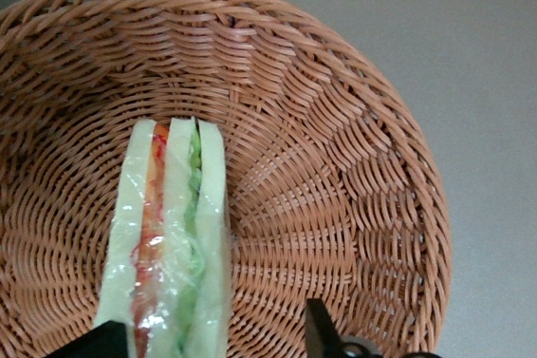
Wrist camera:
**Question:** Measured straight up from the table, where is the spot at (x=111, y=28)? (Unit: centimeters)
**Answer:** It's 4.1 centimeters up.

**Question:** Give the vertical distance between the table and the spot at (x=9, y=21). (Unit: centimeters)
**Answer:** It's 5.5 centimeters up.

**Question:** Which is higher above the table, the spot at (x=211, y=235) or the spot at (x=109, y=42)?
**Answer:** The spot at (x=211, y=235) is higher.

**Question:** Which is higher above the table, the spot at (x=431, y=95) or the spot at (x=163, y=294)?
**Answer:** It's the spot at (x=163, y=294).

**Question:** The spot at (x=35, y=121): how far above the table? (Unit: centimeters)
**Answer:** Its height is 2.0 centimeters.

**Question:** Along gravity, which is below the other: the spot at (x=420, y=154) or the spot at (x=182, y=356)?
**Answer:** It's the spot at (x=420, y=154).

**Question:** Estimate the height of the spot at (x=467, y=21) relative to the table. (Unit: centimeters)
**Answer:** It's 0.0 centimeters up.

